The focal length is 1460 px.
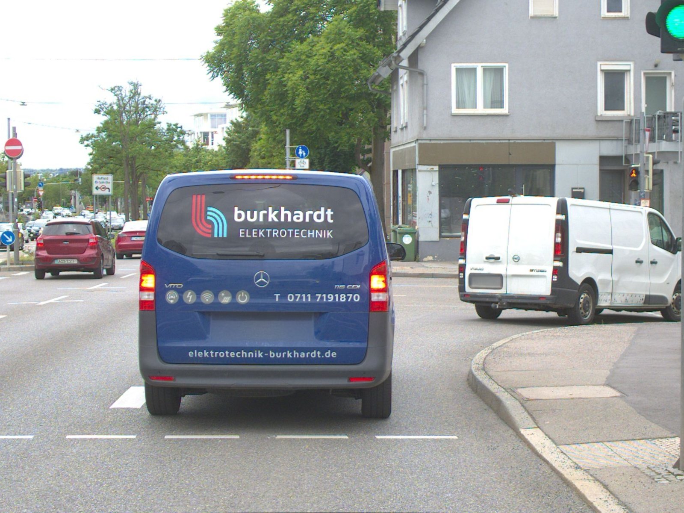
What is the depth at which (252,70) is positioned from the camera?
62216 millimetres

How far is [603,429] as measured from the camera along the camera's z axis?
410 inches

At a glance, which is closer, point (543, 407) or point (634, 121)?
point (543, 407)

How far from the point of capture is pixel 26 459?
367 inches

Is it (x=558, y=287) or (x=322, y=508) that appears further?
(x=558, y=287)

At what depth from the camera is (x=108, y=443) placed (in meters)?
9.99

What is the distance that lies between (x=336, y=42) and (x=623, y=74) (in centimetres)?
1709

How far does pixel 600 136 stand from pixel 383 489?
3635cm

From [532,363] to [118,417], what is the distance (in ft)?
16.3

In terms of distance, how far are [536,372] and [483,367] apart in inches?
57.7

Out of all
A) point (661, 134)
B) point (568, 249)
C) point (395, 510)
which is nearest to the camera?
point (395, 510)

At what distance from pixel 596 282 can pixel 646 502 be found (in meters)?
14.9

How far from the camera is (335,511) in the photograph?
7.79 m

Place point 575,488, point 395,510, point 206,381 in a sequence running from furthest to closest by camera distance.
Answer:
point 206,381
point 575,488
point 395,510

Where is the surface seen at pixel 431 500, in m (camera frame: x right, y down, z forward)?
(0.50, 1.35, 8.15)

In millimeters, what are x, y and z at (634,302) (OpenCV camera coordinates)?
(4651, 733, 23371)

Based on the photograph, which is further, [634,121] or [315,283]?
[634,121]

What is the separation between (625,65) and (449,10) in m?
5.53

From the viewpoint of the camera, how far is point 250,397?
9.92m

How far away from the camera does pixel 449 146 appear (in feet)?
143

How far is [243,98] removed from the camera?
204 ft

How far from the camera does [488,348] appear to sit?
17749 mm

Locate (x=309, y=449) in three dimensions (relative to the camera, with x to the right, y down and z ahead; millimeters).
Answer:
(-219, 1290, 9870)
